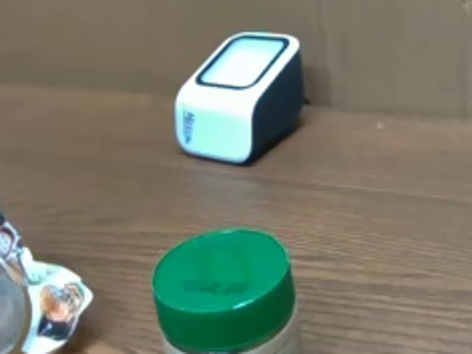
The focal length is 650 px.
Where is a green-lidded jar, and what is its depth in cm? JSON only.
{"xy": [221, 276], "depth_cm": 30.5}
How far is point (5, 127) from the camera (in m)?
0.761
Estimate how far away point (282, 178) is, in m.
0.569
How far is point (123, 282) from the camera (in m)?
0.452
